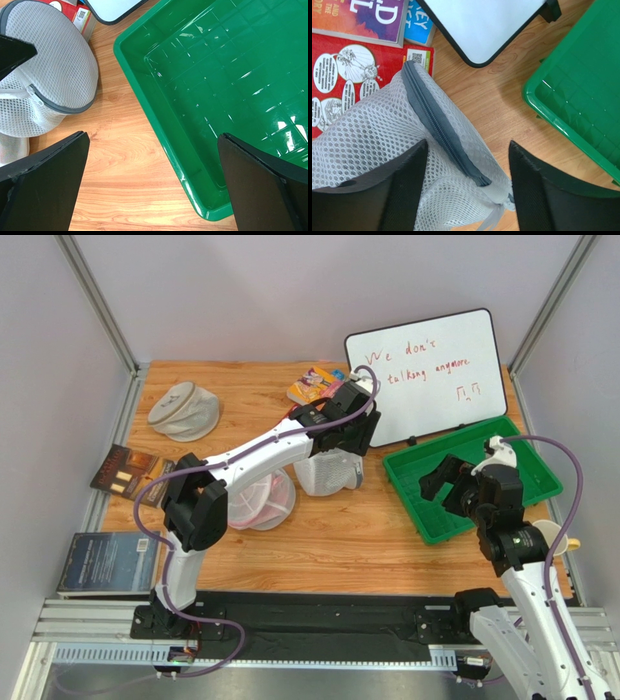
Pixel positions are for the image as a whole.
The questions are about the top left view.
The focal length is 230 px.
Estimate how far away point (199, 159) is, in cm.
29.7
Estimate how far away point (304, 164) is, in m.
0.209
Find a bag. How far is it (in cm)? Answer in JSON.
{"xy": [48, 69], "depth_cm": 28.5}
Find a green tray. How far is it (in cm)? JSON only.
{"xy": [259, 61], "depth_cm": 27.9}
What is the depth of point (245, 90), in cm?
28.4
